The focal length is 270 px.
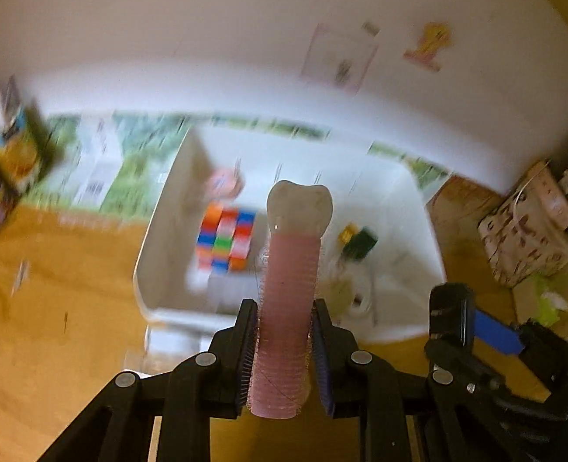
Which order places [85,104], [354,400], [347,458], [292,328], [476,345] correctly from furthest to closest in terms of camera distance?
[476,345]
[85,104]
[347,458]
[292,328]
[354,400]

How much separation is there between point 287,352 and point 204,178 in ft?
1.033

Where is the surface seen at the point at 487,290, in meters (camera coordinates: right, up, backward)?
(0.376, -0.106, -0.382)

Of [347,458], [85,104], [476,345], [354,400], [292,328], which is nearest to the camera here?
[354,400]

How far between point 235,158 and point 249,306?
0.961 feet

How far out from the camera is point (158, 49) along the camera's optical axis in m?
0.234

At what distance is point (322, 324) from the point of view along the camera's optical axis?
96 mm

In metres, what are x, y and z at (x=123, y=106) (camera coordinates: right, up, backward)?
(-0.219, 0.172, -0.291)

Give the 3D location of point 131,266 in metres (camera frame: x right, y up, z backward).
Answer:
(-0.186, -0.043, -0.287)

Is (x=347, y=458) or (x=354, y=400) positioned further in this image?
(x=347, y=458)

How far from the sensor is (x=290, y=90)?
0.288 metres

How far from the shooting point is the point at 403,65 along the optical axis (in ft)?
0.803

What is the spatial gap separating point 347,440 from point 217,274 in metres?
0.232

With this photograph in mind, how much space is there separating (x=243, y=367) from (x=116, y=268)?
0.280 meters

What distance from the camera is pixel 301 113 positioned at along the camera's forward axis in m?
0.315

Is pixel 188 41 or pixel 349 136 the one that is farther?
pixel 349 136

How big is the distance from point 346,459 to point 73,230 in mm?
452

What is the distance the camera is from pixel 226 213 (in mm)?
288

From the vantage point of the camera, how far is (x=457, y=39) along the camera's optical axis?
0.651 feet

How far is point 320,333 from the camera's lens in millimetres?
93

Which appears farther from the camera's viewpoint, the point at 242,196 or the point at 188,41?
the point at 242,196

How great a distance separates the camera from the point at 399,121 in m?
0.310

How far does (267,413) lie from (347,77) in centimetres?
31.9
